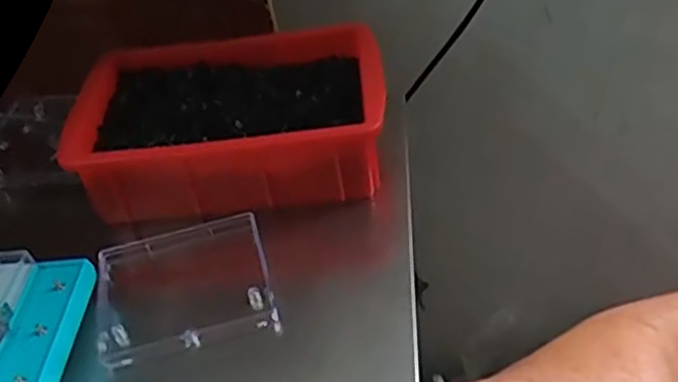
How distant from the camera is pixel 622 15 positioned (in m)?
0.60

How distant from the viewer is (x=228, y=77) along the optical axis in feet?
1.62

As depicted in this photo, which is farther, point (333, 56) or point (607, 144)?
point (607, 144)

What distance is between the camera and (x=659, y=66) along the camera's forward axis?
0.64 meters

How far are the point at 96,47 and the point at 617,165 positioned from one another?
54.0 cm

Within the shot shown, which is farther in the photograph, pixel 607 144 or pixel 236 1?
pixel 607 144

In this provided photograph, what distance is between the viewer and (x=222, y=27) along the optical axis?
0.50 metres

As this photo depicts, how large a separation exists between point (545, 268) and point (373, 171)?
1.463 ft

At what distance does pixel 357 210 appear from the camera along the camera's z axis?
44.8cm

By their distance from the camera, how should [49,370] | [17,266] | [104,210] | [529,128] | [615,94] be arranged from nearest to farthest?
[49,370], [17,266], [104,210], [615,94], [529,128]

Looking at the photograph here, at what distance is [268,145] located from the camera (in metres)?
0.41

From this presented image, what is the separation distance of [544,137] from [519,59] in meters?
0.10

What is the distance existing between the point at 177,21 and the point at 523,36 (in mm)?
345

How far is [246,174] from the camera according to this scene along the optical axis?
0.43m

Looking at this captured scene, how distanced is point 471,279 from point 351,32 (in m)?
0.41

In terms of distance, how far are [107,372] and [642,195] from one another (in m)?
0.62

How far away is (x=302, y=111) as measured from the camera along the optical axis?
0.47 m

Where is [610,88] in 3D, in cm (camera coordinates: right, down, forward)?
(26.8, -10.1, 67.7)

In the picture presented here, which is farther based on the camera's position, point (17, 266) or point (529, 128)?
point (529, 128)

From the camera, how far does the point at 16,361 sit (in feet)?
1.11

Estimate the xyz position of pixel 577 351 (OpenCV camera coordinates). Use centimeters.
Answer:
(6.6, 4.4, 19.0)

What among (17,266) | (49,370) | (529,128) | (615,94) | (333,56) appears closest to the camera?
(49,370)

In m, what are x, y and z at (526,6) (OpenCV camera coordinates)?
(0.173, -0.170, 0.634)
